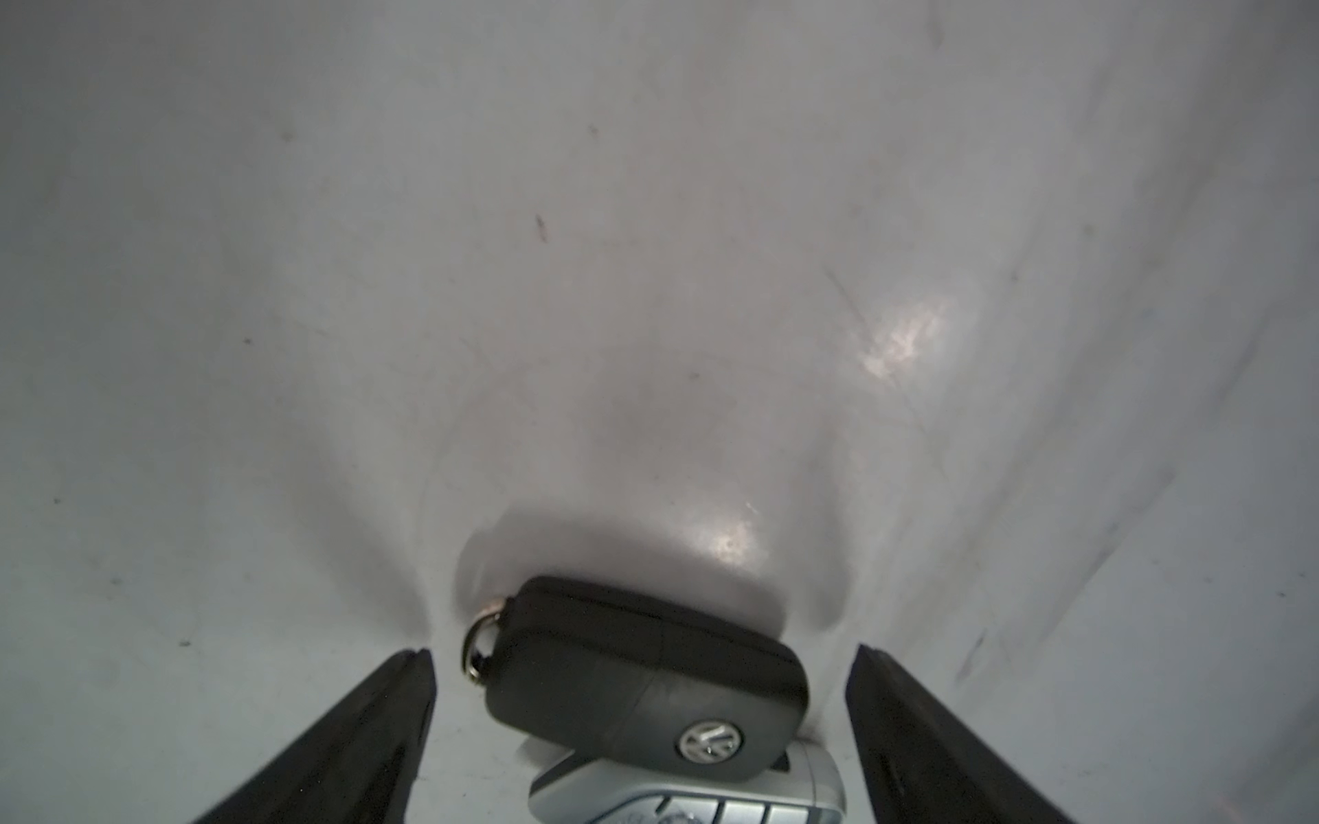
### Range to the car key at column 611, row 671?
About 8.8cm

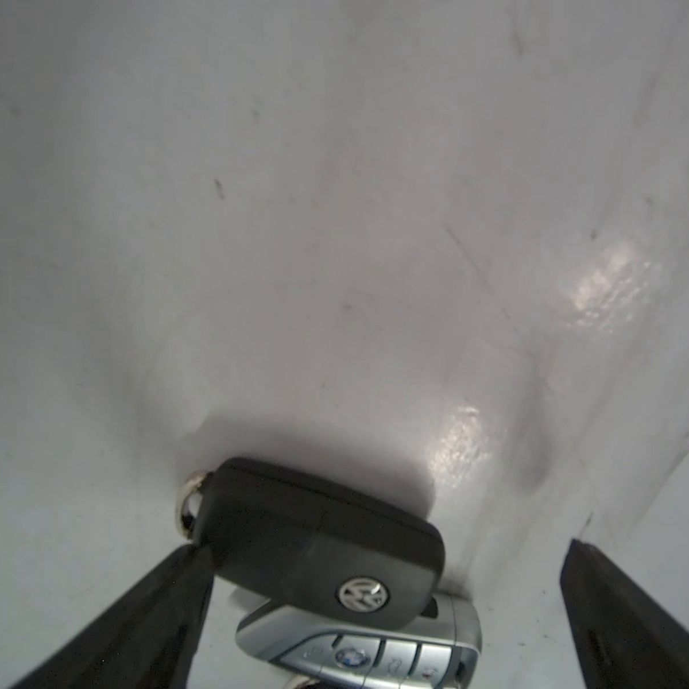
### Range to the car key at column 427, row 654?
About 11.6cm

